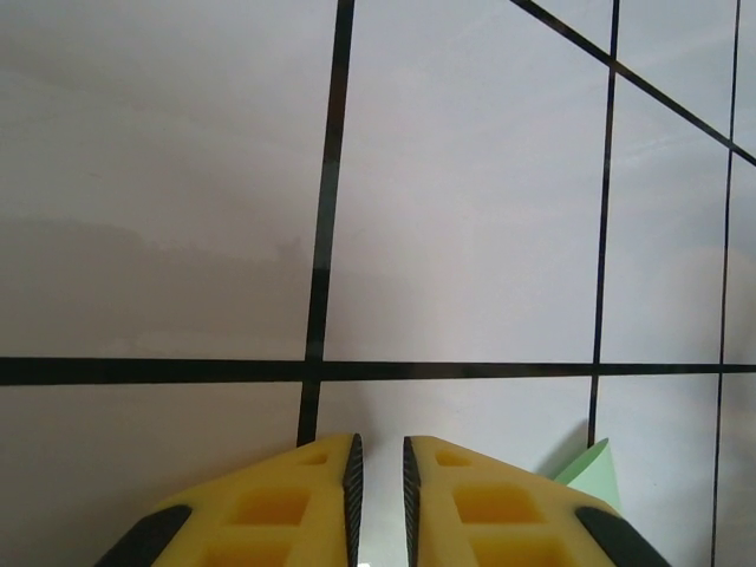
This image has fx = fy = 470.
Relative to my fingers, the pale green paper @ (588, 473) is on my right.
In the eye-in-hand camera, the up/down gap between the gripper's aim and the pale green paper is 38 mm down.
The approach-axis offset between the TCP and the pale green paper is 29 mm.
